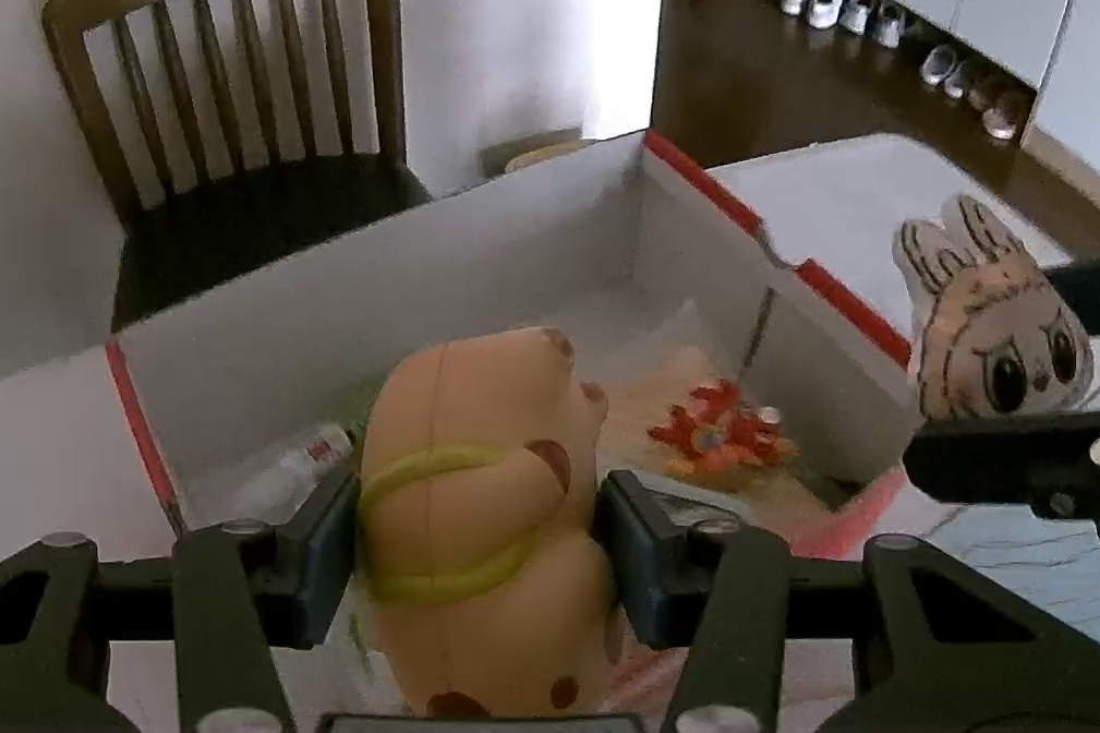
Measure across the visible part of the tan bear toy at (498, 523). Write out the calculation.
Actual span: about 4.0 cm
Edges: (360, 532), (594, 518)
Span in pixels = sqrt((594 - 360)^2 + (532 - 518)^2) = 234 px
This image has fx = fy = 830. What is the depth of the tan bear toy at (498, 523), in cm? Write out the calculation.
Depth = focal length * actual span / span in pixels = 830 * 4.0 / 234 = 14.2 cm
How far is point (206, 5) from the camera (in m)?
0.961
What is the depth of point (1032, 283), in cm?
14.9
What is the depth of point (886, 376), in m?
0.312
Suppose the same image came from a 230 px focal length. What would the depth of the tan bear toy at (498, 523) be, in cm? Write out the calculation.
Depth = focal length * actual span / span in pixels = 230 * 4.0 / 234 = 3.9 cm
